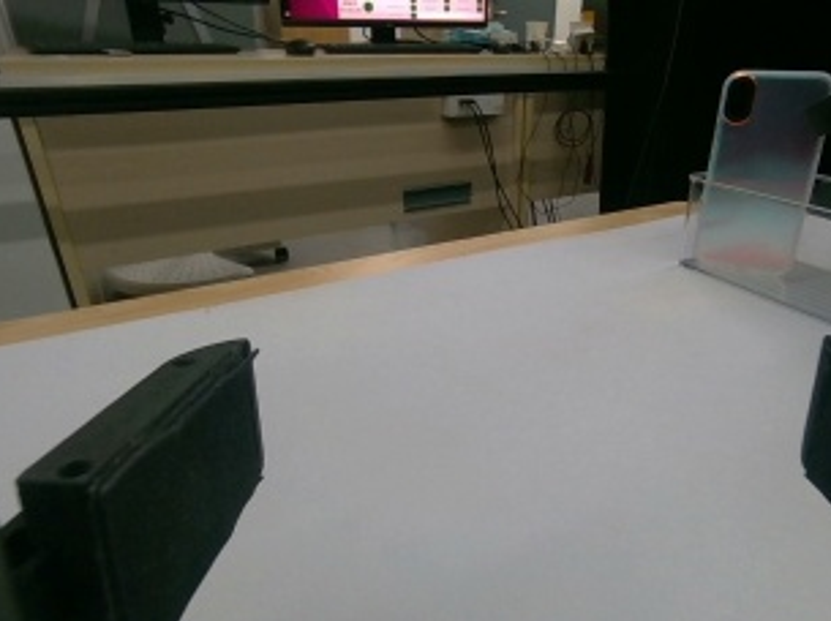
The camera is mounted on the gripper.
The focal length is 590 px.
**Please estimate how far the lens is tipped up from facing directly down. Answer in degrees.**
Around 65°

